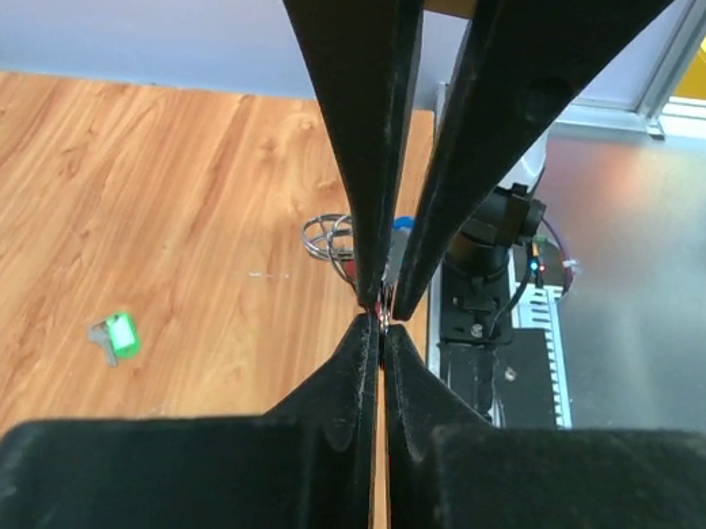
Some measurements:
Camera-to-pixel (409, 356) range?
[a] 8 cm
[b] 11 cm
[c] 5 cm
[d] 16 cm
[b]
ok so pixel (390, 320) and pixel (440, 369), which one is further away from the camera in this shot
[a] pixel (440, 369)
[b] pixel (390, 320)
[a]
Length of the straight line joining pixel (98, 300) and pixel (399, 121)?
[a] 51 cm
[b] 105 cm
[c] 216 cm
[a]
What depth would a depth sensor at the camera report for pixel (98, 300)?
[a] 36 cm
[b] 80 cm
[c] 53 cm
[c]
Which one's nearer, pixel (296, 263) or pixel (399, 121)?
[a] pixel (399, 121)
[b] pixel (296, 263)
[a]
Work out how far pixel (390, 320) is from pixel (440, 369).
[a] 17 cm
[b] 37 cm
[b]
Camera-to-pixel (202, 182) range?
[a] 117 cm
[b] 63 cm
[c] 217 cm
[b]
